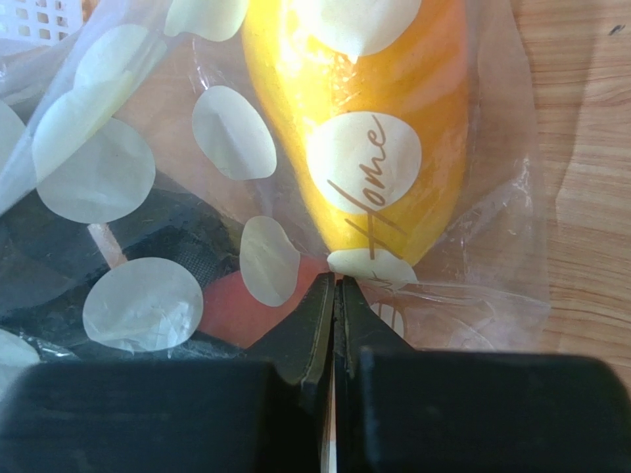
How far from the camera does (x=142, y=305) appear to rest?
130 millimetres

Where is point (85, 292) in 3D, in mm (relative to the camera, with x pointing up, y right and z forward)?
(-16, -67, 125)

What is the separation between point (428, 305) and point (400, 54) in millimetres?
94

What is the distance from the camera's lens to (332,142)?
11.0cm

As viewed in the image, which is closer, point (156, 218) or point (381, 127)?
point (381, 127)

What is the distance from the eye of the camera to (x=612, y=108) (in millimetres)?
111

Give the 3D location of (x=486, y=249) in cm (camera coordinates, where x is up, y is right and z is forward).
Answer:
(-0.5, 5.8, 14.1)

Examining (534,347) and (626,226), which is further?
(534,347)

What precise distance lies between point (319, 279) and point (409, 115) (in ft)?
0.19

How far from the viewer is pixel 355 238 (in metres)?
0.12

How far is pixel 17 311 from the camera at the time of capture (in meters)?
0.12

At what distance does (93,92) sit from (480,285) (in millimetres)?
142

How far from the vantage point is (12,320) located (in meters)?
0.12

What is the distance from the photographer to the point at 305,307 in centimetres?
11.1

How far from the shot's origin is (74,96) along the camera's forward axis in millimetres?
134

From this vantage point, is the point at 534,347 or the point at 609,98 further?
the point at 534,347

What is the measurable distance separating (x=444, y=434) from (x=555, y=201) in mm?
117

